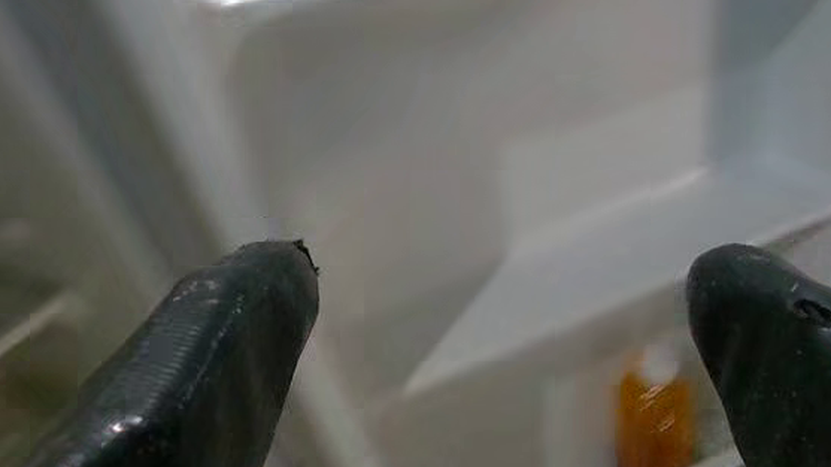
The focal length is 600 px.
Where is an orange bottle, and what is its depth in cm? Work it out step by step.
Location: (654, 399)
Edges: (616, 419), (692, 419)
Size in pixels = 692 - 616 = 76 px
True size ≈ 6.3 cm
Distance = focal length * true size / size in pixels = 600 * 6.3 / 76 = 49.7 cm
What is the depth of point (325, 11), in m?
0.199
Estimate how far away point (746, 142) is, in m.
0.407
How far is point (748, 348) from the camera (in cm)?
8.6
